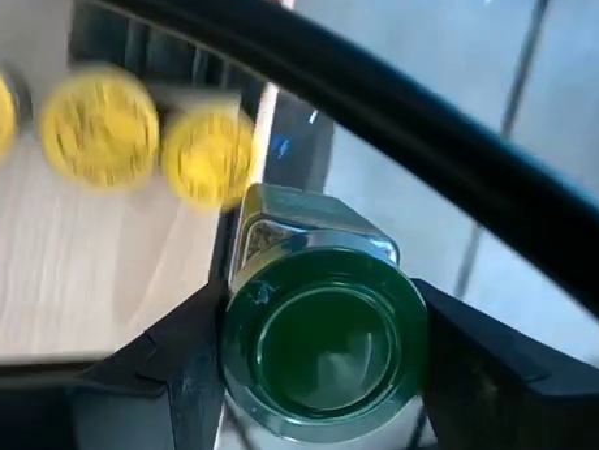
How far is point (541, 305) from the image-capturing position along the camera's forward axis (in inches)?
91.18

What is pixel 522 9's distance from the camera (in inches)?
65.79

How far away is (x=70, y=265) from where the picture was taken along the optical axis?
284mm

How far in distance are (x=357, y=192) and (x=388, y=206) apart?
16.1cm

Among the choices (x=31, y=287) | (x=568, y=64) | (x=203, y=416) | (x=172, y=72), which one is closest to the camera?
(x=203, y=416)

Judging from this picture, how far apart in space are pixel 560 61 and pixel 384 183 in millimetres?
1064

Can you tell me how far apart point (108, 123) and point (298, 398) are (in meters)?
0.142

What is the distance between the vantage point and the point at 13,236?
26.2 centimetres

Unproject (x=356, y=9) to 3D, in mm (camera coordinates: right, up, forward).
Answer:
(174, 667, 1314)

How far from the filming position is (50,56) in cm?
24.4

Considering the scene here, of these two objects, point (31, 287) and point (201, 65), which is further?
point (31, 287)

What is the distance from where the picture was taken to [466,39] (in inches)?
61.77

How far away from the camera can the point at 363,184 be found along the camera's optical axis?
1481mm

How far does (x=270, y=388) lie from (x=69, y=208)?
243 millimetres

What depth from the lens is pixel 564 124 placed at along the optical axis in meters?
2.023

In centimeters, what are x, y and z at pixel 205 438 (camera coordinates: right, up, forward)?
(-1.7, -3.9, 7.6)

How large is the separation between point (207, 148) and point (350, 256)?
0.133m

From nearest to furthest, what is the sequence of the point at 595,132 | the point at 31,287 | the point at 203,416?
the point at 203,416 → the point at 31,287 → the point at 595,132

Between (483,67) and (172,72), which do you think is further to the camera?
(483,67)

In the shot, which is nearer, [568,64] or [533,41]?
[533,41]

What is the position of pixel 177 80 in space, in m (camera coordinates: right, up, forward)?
(-0.061, 0.072, 0.207)

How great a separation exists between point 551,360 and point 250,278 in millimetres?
53

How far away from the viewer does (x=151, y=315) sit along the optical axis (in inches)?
12.79
